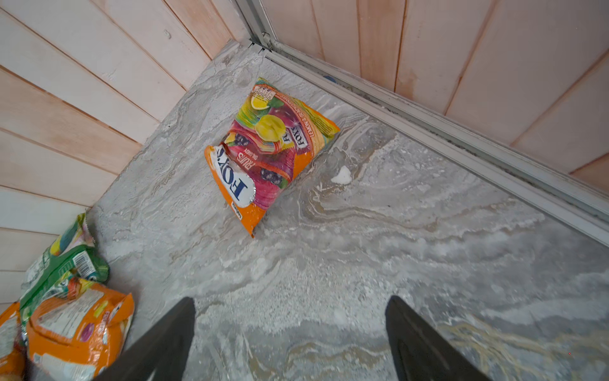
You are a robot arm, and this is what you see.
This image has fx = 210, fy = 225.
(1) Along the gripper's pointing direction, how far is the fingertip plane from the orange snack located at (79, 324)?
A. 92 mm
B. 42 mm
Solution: A.
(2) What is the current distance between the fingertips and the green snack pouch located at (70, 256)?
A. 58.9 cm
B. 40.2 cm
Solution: B.
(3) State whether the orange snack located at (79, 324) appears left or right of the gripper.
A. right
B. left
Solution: B.
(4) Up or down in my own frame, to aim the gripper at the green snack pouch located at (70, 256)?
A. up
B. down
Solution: B.
